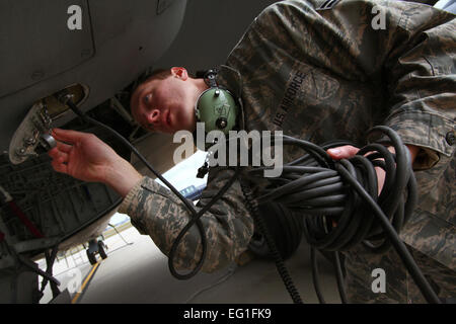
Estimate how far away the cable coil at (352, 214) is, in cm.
40.8
